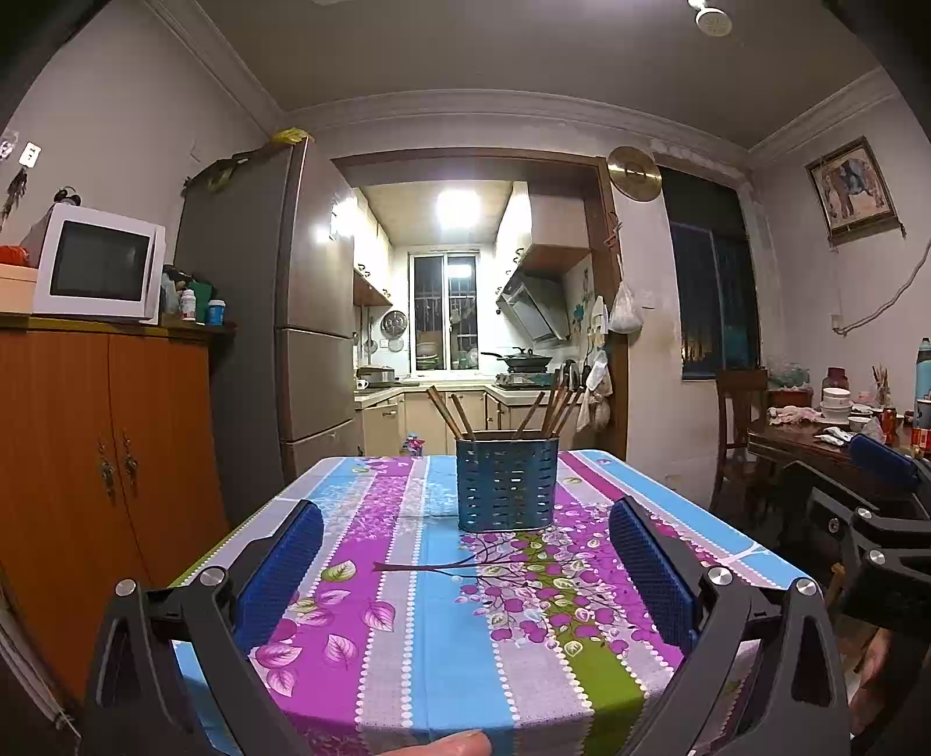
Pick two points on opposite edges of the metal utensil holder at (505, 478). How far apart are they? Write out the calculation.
Physical span ≈ 14.2 cm
Edges: (457, 481), (555, 481)
Span in the image = 555 - 457 = 98 px
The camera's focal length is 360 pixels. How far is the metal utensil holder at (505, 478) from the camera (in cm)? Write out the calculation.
Depth = focal length · physical span / span in the image = 360 · 14.2 / 98 = 52.2 cm
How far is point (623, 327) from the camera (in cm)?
159.1
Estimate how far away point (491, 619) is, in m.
0.305
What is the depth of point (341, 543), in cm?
46.0
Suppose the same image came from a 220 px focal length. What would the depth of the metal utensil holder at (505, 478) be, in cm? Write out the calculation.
Depth = focal length · physical span / span in the image = 220 · 14.2 / 98 = 31.9 cm
